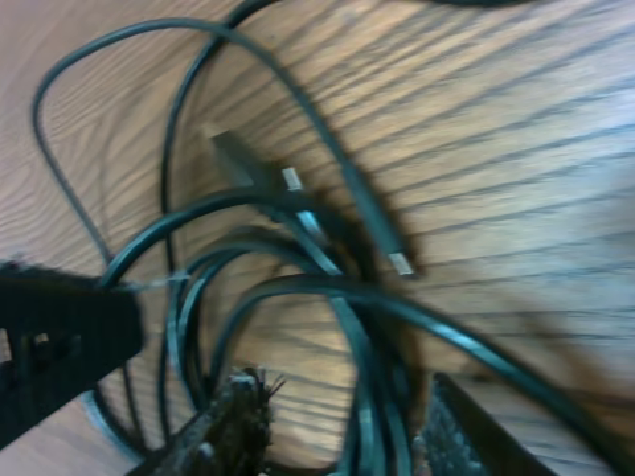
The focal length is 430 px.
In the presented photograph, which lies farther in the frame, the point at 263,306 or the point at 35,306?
the point at 263,306

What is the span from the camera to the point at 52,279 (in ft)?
0.334

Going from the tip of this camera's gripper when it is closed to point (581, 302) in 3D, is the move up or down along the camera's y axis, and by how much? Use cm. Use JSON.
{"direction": "up", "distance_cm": 2.0}

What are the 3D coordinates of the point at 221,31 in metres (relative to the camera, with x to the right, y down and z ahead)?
(-0.040, -0.087, 0.182)

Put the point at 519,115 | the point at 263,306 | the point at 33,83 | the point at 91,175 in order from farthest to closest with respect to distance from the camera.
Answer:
1. the point at 33,83
2. the point at 91,175
3. the point at 263,306
4. the point at 519,115

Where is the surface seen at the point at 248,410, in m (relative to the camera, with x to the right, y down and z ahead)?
(-0.012, 0.030, 0.075)

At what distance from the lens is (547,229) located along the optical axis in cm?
9.6

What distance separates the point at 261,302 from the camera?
164 millimetres

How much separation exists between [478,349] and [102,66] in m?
0.270

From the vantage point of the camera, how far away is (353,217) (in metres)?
0.134

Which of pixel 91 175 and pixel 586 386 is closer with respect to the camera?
pixel 586 386

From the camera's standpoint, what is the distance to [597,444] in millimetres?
88

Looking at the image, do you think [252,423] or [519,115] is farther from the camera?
[519,115]

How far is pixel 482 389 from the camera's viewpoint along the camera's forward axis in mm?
106

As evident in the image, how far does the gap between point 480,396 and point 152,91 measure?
20.7cm

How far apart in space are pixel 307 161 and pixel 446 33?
0.196 ft

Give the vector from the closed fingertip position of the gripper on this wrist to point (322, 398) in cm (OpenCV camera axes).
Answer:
(-0.6, 1.9, 4.8)

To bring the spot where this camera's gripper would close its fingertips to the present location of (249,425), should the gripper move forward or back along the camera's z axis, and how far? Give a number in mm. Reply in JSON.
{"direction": "back", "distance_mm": 19}

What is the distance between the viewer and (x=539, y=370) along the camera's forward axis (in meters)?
0.097

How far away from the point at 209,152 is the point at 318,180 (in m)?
0.064

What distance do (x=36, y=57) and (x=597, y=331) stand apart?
420 mm

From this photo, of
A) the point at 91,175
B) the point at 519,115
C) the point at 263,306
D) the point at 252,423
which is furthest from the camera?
the point at 91,175

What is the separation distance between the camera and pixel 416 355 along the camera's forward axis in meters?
0.119

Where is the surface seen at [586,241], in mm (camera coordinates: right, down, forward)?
(60, 1, 90)

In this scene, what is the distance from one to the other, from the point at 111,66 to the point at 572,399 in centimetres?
27.8

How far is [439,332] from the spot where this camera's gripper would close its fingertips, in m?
0.030

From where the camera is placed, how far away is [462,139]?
0.363 ft
